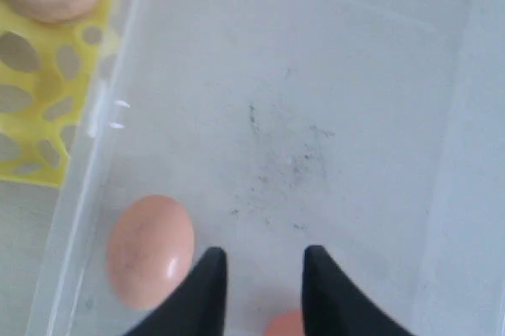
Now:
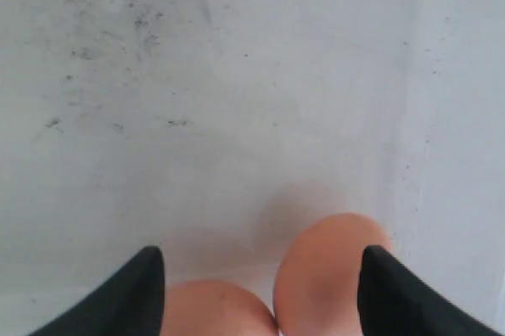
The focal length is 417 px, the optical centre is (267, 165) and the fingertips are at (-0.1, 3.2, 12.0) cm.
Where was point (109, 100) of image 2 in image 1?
[268, 206]
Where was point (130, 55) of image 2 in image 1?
[286, 185]
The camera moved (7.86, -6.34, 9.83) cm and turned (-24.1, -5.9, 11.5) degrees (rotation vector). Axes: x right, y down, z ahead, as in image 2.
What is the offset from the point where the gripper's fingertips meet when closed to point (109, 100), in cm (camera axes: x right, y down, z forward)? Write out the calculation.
In image 1: (268, 206)
Lens distortion: small
Corrected for the turn = (268, 206) rotated by (24.1, 5.9, -11.5) degrees = (303, 21)
Shift in x = 303 - 109 = 194 px
Pixels from centre = 303 - 267 = 36 px
Depth = (focal length * move right - pixels from centre * move ahead) / shift = (417 * 7.86 - 36 * 9.83) / 194 = (3277.62 - 353.88) / 194 = 2923.74 / 194 = 15.1 cm
Right of the camera = (x - centre x) * depth / focal length = (109 - 267) * 15.1 / 417 = -5.7 cm
Down from the camera = (y - centre y) * depth / focal length = (100 - 165) * 15.1 / 417 = -2.4 cm
From the fingertips = (right, down, depth) - fingertips = (-5.7, -2.4, 15.1) - (-0.1, 3.2, 12.0) = (-5.6, -5.6, 3.1) cm
Would the fingertips close on that exact spot? no
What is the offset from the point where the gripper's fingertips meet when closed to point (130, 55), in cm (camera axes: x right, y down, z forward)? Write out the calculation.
In image 1: (286, 185)
Lens distortion: small
Corrected for the turn = (286, 185) rotated by (24.1, 5.9, -11.5) degrees = (318, -7)
Shift in x = 318 - 130 = 188 px
Pixels from centre = 318 - 267 = 51 px
Depth = (focal length * move right - pixels from centre * move ahead) / shift = (417 * 7.86 - 51 * 9.83) / 188 = (3277.62 - 501.33) / 188 = 2776.29 / 188 = 14.8 cm
Right of the camera = (x - centre x) * depth / focal length = (130 - 267) * 14.8 / 417 = -4.9 cm
Down from the camera = (y - centre y) * depth / focal length = (55 - 165) * 14.8 / 417 = -3.9 cm
From the fingertips = (right, down, depth) - fingertips = (-4.9, -3.9, 14.8) - (-0.1, 3.2, 12.0) = (-4.8, -7.1, 2.8) cm
Would the fingertips close on that exact spot? no
